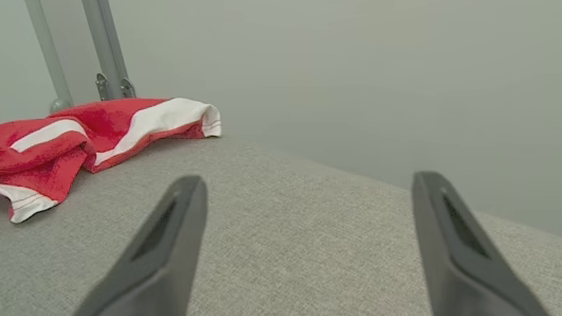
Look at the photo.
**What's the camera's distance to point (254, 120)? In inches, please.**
33.5 inches, roughly.

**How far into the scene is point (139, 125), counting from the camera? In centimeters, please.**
Point (139, 125) sits about 48.4 centimeters away.

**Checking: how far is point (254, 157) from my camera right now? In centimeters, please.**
About 47.0 centimeters from the camera.

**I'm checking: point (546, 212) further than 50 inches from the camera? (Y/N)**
N

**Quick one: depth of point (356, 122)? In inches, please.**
The camera is 29.0 inches from point (356, 122).

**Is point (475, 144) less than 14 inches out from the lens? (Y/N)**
N

